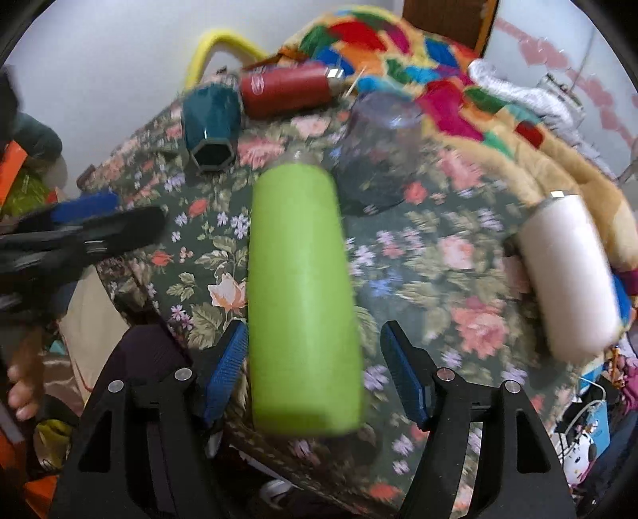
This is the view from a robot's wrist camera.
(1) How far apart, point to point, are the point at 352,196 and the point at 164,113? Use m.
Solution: 0.471
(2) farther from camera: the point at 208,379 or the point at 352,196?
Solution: point at 352,196
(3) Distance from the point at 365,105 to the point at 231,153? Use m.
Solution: 0.140
